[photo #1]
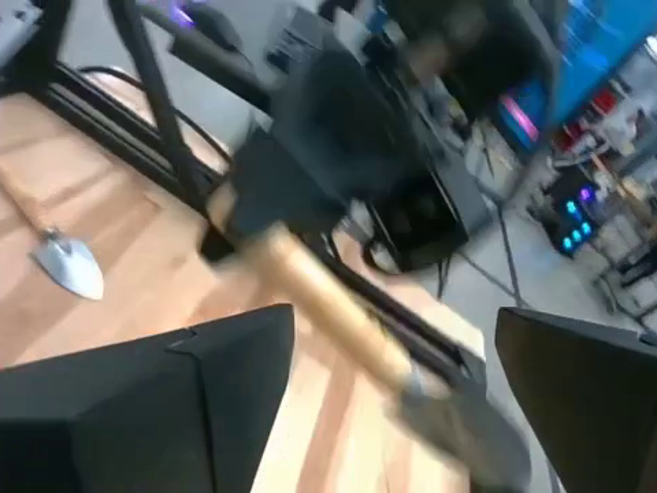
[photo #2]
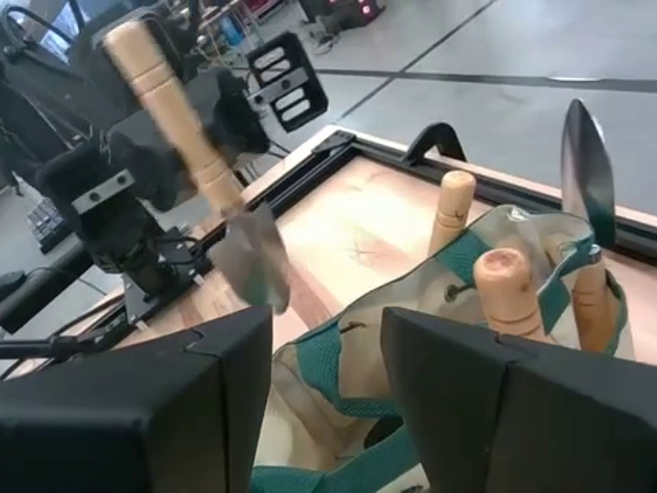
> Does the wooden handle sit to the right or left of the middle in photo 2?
left
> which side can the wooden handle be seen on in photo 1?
left
